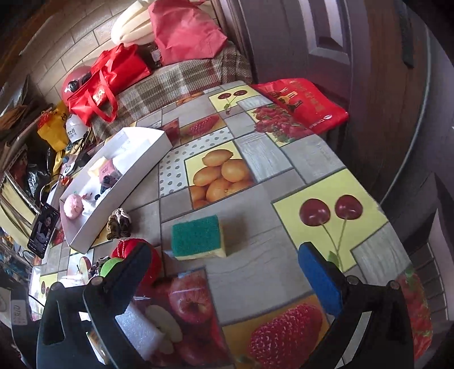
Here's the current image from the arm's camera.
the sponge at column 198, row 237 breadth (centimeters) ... 4.4
